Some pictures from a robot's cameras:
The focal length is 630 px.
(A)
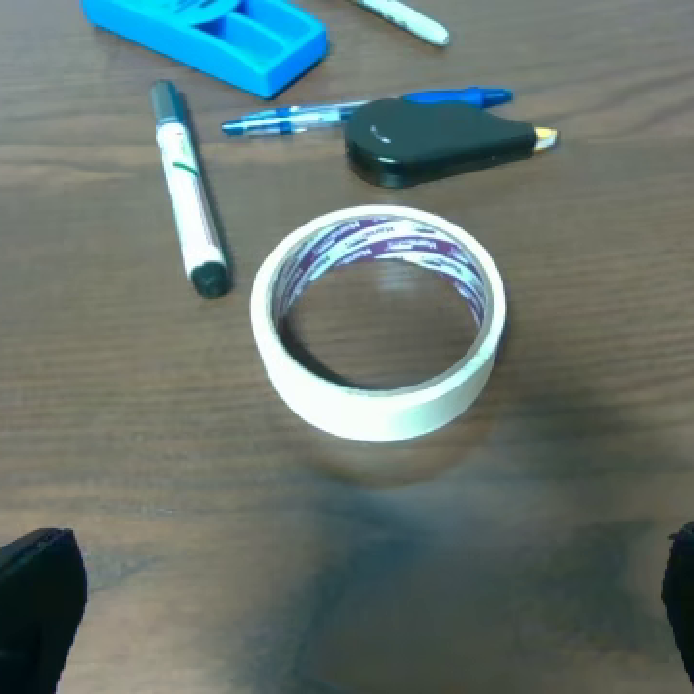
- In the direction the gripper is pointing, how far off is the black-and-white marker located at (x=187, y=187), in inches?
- roughly 7.9 inches
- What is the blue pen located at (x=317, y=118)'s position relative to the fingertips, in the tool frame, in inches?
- left: 1.0 inches; up: 1.8 inches; forward: 9.9 inches
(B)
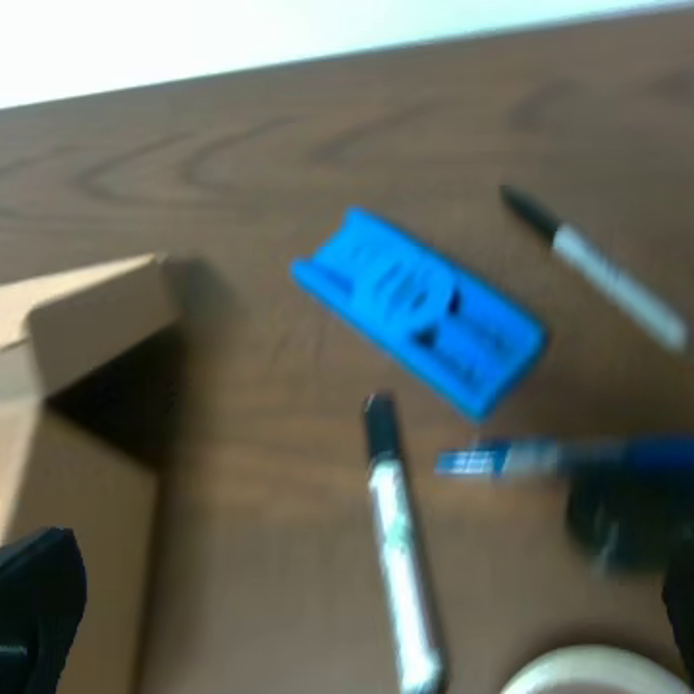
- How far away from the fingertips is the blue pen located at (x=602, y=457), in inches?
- roughly 8.6 inches
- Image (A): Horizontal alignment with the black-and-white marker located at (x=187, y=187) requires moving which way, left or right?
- left
